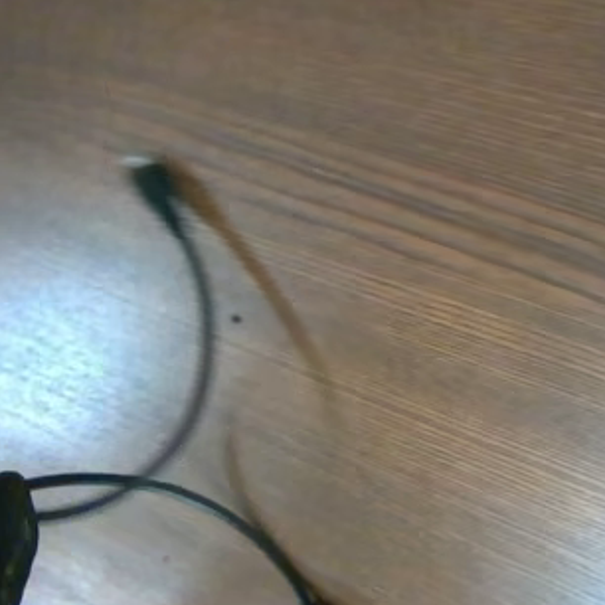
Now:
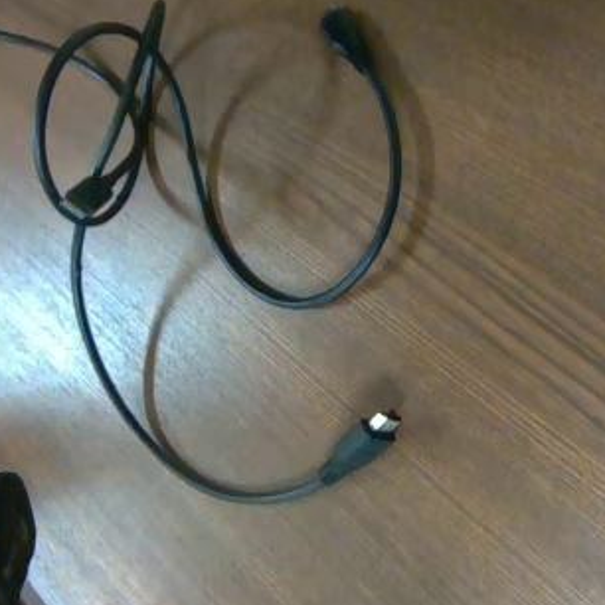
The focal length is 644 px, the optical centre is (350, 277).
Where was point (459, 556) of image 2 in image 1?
[340, 427]
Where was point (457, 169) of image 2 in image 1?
[213, 62]
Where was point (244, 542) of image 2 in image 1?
[156, 492]
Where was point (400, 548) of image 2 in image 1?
[288, 441]
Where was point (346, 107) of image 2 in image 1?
[94, 39]
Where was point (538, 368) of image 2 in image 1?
[347, 226]
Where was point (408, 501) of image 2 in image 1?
[280, 395]
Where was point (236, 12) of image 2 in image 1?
out of view
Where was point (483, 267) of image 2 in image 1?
[268, 150]
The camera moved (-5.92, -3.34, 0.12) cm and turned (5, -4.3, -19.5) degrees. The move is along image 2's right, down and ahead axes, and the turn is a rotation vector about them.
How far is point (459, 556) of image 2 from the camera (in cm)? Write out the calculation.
In image 1: (340, 427)
Lens distortion: small
Corrected for the turn = (340, 427) rotated by (-5, 4.3, 19.5) degrees = (327, 482)
Disparity in x = 327 − 459 = -132 px
Pixels from centre = 327 − 350 = -23 px
Depth = (focal length × move right − pixels from centre × move ahead) / disparity = (644 × (-5.92) − (-23) × 0.12) / (-132) = (-3812.48 − (-2.76)) / (-132) = -3809.72 / (-132) = 28.9 cm
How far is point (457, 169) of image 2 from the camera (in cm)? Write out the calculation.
In image 1: (213, 62)
Lens distortion: small
Corrected for the turn = (213, 62) rotated by (-5, 4.3, 19.5) degrees = (332, 100)
Disparity in x = 332 − 457 = -125 px
Pixels from centre = 332 − 350 = -18 px
Depth = (focal length × move right − pixels from centre × move ahead) / disparity = (644 × (-5.92) − (-18) × 0.12) / (-125) = (-3812.48 − (-2.16)) / (-125) = -3810.32 / (-125) = 30.5 cm
